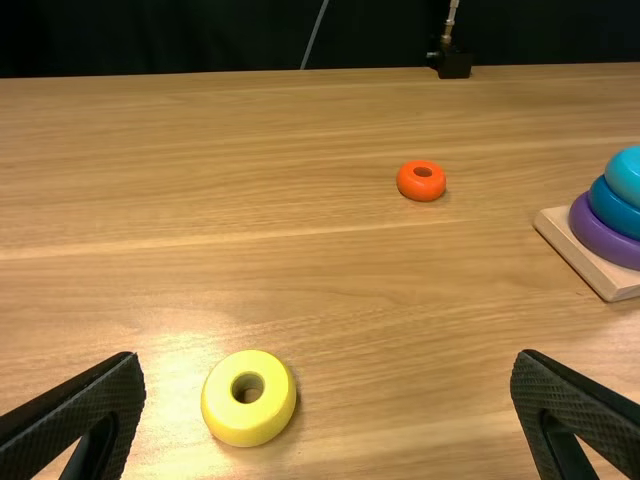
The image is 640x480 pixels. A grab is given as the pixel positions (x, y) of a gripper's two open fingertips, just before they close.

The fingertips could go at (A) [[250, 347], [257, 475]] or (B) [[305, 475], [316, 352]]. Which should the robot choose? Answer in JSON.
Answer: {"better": "A", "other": "slips"}

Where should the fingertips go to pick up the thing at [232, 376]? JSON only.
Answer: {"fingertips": [[183, 426], [314, 383]]}

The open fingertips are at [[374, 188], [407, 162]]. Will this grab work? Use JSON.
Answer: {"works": false, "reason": "slips"}

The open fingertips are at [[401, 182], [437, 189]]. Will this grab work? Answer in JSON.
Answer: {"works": false, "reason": "too_narrow"}

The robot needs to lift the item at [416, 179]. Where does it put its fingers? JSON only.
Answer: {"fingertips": [[383, 179], [456, 193]]}

